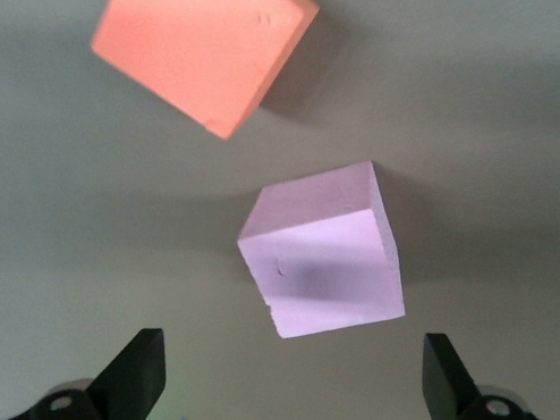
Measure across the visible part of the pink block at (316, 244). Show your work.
Actual span ≈ 8.1 cm
Opposite edges: (299, 178), (338, 328)
Span in the image = √((338 - 299)² + (328 - 178)²) = 155 px
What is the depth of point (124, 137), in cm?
24.4
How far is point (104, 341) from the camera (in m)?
0.309
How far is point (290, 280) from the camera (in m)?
0.205
